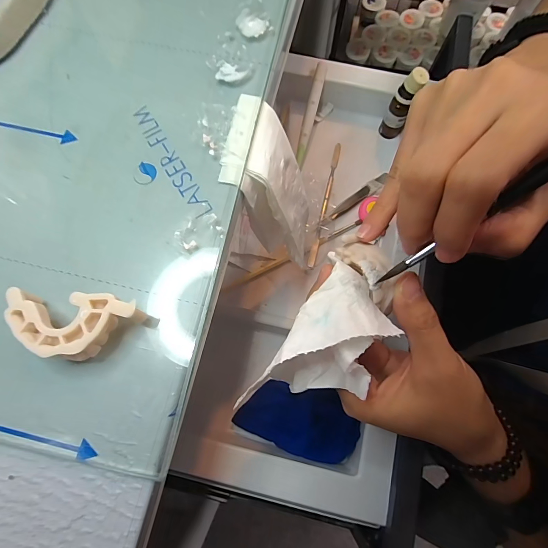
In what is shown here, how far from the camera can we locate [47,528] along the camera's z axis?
0.430 feet

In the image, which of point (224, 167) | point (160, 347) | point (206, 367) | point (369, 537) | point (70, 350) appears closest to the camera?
point (70, 350)

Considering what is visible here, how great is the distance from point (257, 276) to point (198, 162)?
17.7cm

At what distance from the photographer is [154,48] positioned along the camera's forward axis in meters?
0.21

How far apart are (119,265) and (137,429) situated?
79 mm

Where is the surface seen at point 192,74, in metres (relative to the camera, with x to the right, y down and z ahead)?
(-0.048, -0.116, 0.199)

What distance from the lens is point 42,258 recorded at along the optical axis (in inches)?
6.50

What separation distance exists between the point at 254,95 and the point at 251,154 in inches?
1.48

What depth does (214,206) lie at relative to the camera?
174 mm

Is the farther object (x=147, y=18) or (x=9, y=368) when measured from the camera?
(x=147, y=18)

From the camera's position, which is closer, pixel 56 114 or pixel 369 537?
pixel 56 114

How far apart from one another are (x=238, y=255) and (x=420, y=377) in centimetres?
22.1

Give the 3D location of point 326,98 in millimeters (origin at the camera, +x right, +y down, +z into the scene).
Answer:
(62, -206, 403)

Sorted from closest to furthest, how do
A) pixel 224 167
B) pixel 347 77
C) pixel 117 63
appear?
pixel 224 167 < pixel 117 63 < pixel 347 77

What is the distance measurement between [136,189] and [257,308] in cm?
18.6

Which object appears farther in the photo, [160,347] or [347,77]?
[347,77]

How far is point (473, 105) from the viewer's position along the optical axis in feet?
0.43

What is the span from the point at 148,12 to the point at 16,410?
237 millimetres

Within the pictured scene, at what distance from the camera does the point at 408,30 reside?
0.79 meters

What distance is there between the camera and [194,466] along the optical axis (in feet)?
0.84

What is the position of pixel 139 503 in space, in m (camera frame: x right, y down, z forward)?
(-0.058, 0.100, 0.134)

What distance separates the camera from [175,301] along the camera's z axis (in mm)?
158

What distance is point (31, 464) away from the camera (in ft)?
0.45
